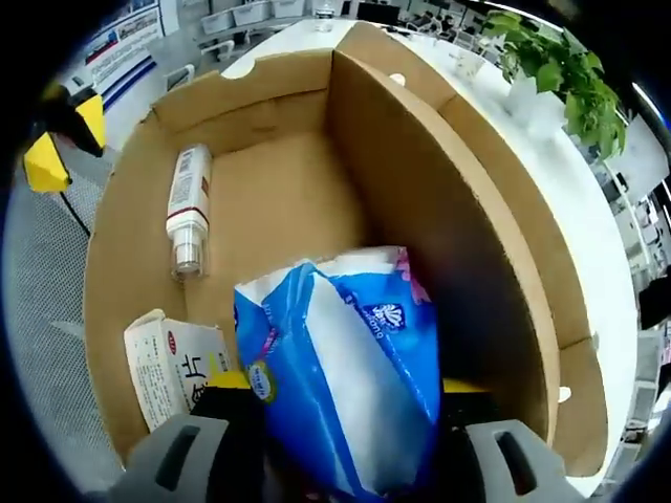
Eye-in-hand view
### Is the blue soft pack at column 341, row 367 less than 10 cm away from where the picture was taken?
Yes

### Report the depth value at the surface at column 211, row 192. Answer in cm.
Approximately 15.2 cm.

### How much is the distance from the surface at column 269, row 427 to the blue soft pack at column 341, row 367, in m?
0.040 m

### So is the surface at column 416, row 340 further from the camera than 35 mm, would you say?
Yes

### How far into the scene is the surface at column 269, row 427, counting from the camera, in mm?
About 67 mm.

